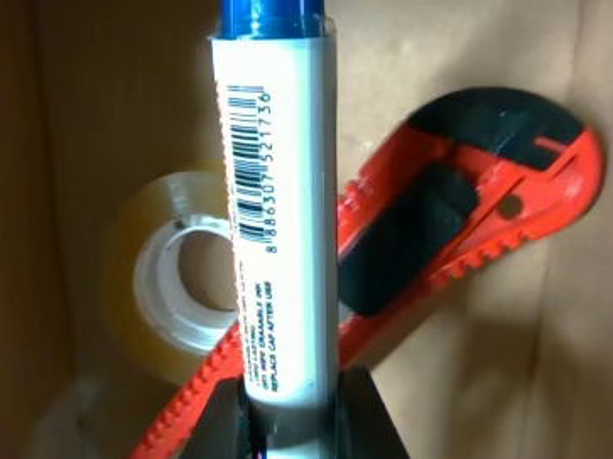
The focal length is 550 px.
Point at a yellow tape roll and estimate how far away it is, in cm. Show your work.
Pixel: (171, 323)
Edges: (159, 179), (175, 382)
Size in pixels = sqrt((175 - 159)^2 + (382 - 179)^2) = 204 px
Physical size ≈ 5.3 cm
Distance = focal length * physical size / size in pixels = 550 * 5.3 / 204 = 14.3 cm
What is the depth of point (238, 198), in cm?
6.8
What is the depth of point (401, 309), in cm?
12.0
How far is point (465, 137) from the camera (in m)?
0.112
